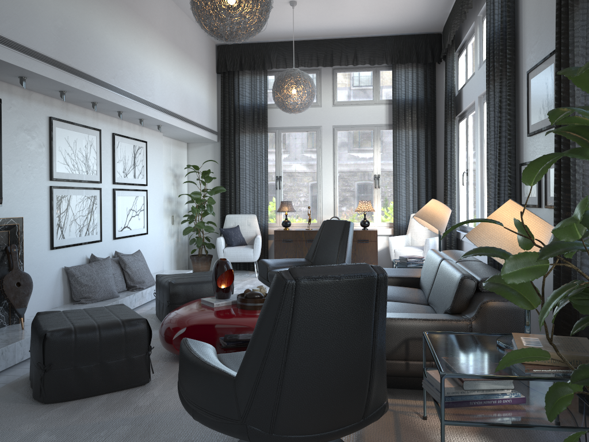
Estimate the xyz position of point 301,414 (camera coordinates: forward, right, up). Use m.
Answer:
(1.67, 0.02, -0.70)

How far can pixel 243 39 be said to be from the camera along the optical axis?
3.24 meters

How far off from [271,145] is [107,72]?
3400mm

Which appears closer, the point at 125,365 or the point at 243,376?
the point at 243,376

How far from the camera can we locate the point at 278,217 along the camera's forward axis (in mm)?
7445

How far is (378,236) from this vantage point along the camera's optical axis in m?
7.25

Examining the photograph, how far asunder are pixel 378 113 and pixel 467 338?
5329 mm

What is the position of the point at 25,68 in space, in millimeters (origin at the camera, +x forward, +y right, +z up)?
(3294, -1738, 851)

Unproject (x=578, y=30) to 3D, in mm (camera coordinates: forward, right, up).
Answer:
(2570, 1434, 858)

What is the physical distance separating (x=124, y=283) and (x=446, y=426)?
3527 mm

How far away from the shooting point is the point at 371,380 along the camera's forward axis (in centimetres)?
173

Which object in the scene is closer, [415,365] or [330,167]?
[415,365]

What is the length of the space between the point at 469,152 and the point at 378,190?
1554 mm

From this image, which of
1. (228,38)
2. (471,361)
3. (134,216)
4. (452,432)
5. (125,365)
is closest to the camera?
(471,361)

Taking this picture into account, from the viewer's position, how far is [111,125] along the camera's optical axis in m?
5.17

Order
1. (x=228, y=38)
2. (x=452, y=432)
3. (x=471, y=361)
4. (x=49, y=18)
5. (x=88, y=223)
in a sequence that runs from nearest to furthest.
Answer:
(x=471, y=361) < (x=452, y=432) < (x=228, y=38) < (x=49, y=18) < (x=88, y=223)

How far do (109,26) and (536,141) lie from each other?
354 centimetres

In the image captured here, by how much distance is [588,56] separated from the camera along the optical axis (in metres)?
2.37

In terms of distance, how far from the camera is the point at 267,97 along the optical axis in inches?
289

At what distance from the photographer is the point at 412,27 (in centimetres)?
681

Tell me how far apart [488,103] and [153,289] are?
3668 mm

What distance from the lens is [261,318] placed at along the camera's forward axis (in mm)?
1611

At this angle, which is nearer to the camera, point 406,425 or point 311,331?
point 311,331
